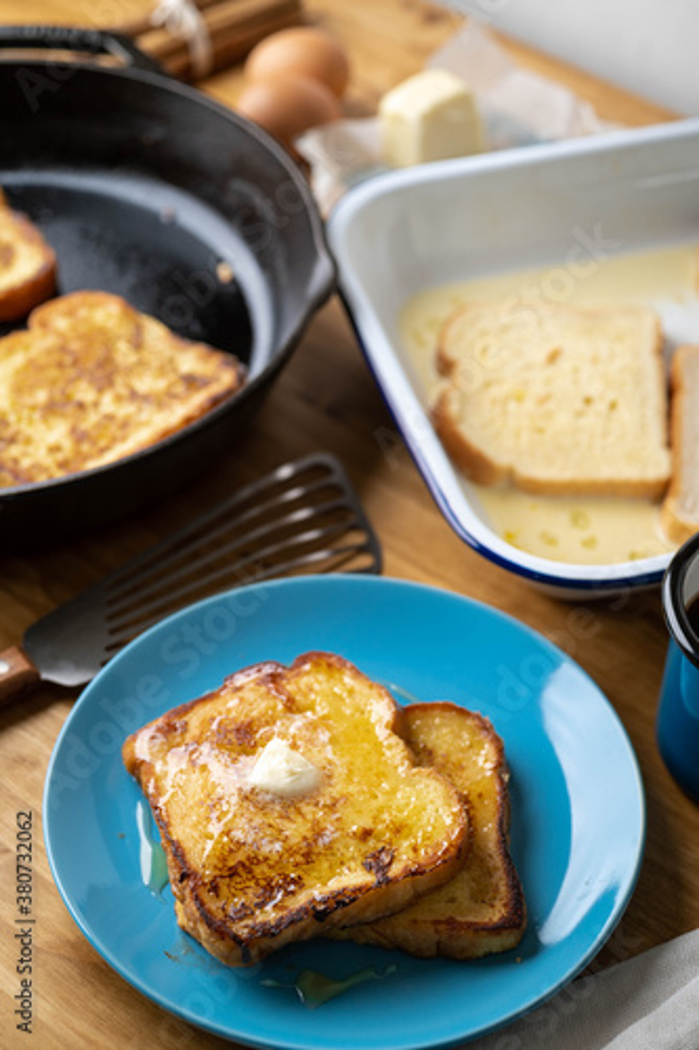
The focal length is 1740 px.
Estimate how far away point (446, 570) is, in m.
0.74
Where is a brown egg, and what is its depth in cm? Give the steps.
Position in the image: (288, 106)
Edge pixels: (236, 106), (339, 108)
Size in the image = √((339 − 236)² + (108 − 106)²) = 103 px
Actual size ≈ 5.4 cm
Distance = focal length × actual size / size in the image = 1740 × 5.4 / 103 = 91.2 cm
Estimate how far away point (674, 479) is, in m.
0.74
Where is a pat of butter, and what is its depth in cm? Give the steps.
Position in the image: (429, 120)
Edge pixels: (380, 135), (475, 106)
Size in the image = √((475 − 380)² + (135 − 106)²) = 99 px
Actual size ≈ 5.1 cm
Distance = focal length × actual size / size in the image = 1740 × 5.1 / 99 = 89.6 cm
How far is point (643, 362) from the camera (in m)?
0.79
